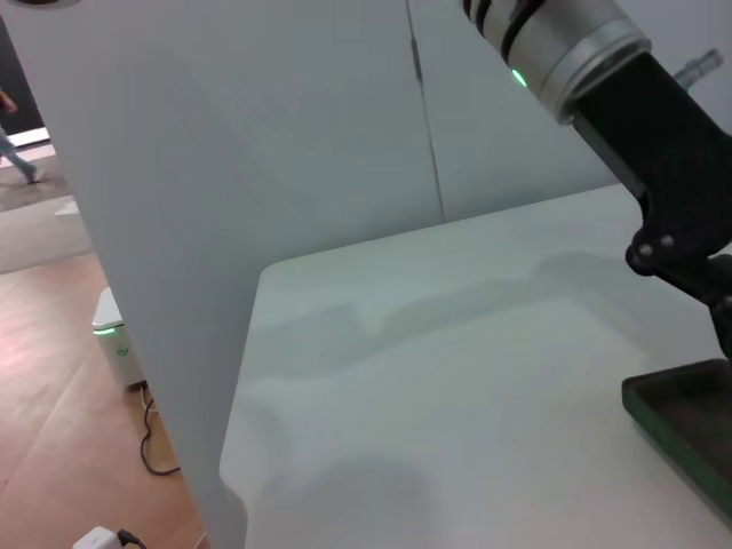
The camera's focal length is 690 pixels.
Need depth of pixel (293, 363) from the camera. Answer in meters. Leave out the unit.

0.556

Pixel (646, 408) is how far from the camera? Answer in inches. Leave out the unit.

15.6

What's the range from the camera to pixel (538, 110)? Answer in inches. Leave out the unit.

30.6

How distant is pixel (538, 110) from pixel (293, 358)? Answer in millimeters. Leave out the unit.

415

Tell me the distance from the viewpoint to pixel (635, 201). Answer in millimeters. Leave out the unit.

756

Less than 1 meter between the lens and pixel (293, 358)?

Yes.

